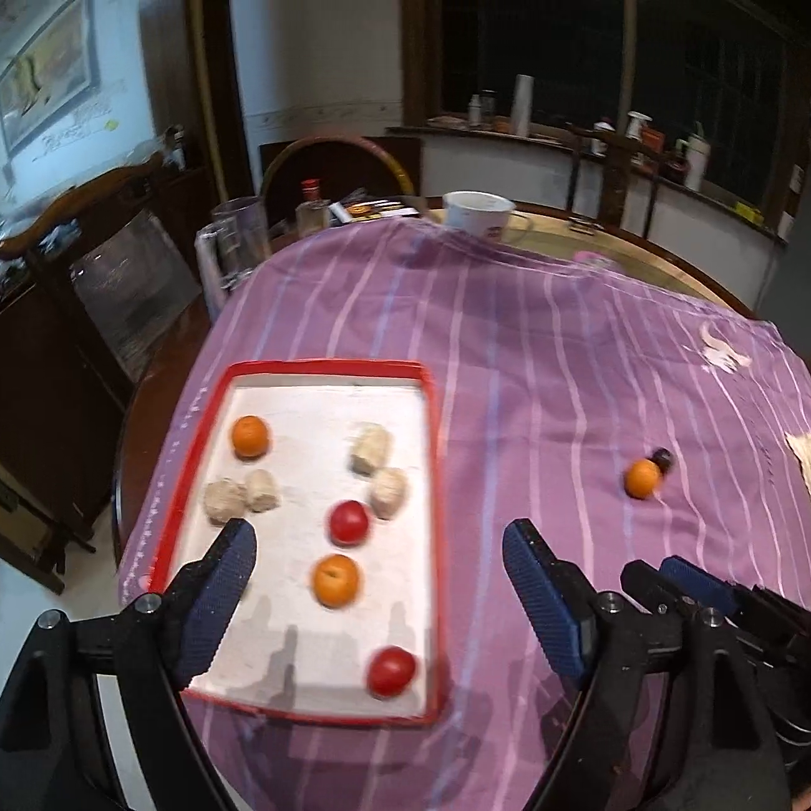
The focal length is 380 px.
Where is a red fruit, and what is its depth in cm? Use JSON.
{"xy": [393, 665], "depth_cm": 19.5}
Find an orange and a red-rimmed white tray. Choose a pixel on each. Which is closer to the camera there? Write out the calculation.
Orange: pixel (251, 437), depth ≈ 31.3 cm
Red-rimmed white tray: pixel (289, 657), depth ≈ 21.9 cm
Comparison: 21.9 < 31.3
Closer: red-rimmed white tray
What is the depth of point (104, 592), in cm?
92.3
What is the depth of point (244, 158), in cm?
135.9
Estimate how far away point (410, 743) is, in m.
0.18
